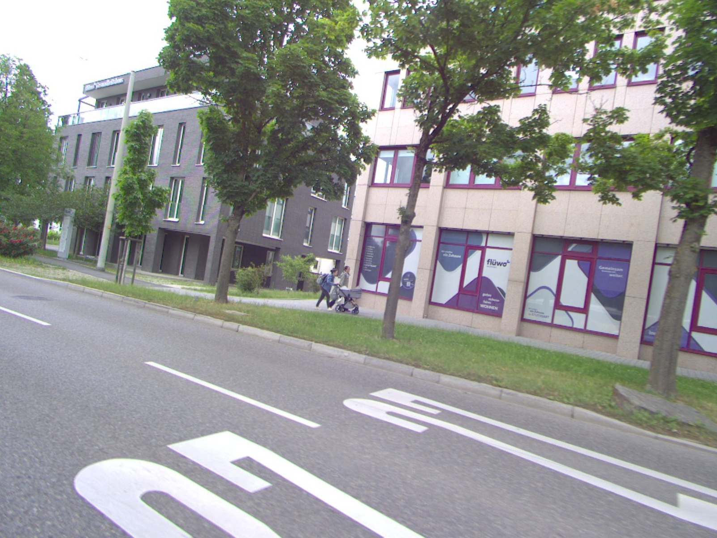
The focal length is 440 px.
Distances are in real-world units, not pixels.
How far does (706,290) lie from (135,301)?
16.1 meters

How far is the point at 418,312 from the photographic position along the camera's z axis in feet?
57.7

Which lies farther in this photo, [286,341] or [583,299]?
[583,299]

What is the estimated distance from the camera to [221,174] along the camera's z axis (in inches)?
510

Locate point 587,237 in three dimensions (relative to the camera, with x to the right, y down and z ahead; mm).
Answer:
(7594, -1002, 14278)

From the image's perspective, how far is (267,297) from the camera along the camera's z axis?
1920 cm

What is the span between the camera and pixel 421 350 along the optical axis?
344 inches

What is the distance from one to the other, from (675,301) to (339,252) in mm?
28827

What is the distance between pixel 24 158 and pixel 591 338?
88.6ft

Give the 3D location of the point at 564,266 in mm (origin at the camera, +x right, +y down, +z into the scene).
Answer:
(7095, -85, 14852)

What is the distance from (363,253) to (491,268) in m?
6.04

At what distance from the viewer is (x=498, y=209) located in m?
16.2

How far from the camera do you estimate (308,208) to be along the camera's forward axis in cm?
3161

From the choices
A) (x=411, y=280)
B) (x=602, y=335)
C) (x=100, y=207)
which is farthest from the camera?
(x=100, y=207)

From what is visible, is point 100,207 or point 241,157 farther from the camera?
point 100,207

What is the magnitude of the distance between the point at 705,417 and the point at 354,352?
17.7 feet

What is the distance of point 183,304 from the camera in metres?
11.9

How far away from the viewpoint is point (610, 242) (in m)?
14.0

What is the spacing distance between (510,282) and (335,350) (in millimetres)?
9336

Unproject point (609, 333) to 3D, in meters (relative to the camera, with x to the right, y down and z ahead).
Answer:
(8.11, 2.00, 13.82)

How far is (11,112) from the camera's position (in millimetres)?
22058

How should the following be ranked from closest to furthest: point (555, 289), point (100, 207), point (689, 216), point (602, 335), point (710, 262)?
1. point (689, 216)
2. point (710, 262)
3. point (602, 335)
4. point (555, 289)
5. point (100, 207)
